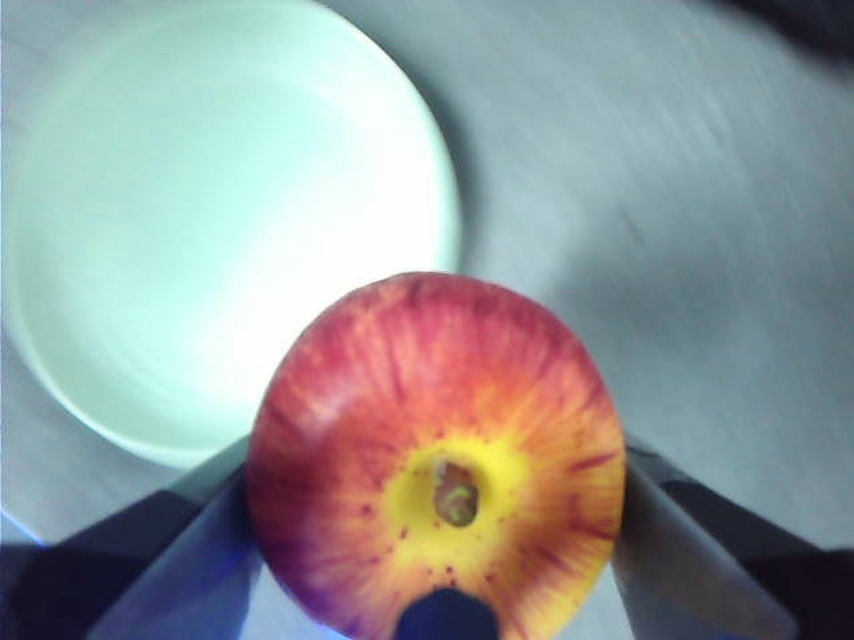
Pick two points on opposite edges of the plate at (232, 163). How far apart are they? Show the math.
True size ~ 22.1 cm
Edge pixels: (18, 346), (388, 56)
Size in pixels = sqrt((388 - 18)**2 + (346 - 56)**2) = 470 px
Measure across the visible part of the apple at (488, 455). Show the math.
True size ~ 6.7 cm
Edge pixels: (248, 455), (625, 455)
Size in pixels = 625 - 248 = 377 px
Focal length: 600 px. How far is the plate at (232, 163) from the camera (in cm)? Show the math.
Depth = focal length * true size / size in pixels = 600 * 22.1 / 470 = 28.2 cm
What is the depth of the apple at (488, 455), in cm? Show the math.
Depth = focal length * true size / size in pixels = 600 * 6.7 / 377 = 10.7 cm
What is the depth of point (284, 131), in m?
0.286
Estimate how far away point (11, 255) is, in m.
0.296
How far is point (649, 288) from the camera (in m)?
0.259
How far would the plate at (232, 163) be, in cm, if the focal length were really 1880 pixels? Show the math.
Depth = focal length * true size / size in pixels = 1880 * 22.1 / 470 = 88.4 cm
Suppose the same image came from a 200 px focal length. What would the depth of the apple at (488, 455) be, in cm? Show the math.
Depth = focal length * true size / size in pixels = 200 * 6.7 / 377 = 3.6 cm
